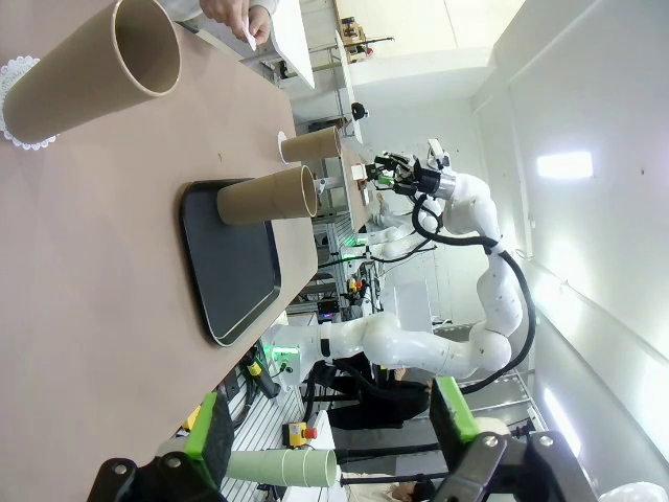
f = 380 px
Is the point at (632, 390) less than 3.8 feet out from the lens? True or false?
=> false
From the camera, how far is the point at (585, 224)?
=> 8.7 feet
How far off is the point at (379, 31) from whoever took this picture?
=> 13.5 feet
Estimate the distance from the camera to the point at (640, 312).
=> 6.5 feet
